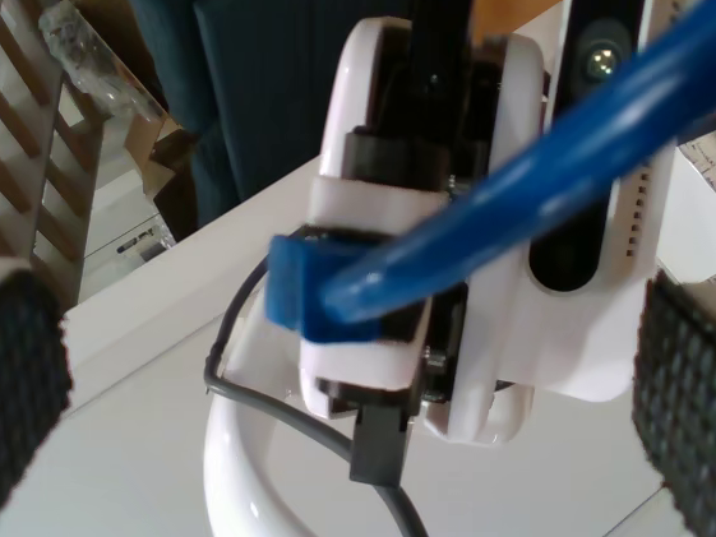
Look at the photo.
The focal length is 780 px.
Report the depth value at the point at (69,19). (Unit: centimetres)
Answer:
322.1 centimetres
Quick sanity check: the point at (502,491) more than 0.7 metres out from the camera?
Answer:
yes
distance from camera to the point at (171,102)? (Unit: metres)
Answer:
2.259 metres
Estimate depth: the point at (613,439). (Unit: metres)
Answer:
1.497 metres
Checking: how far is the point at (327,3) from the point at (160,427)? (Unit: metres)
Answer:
1.250 metres
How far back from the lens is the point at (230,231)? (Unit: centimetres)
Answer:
155.0 centimetres
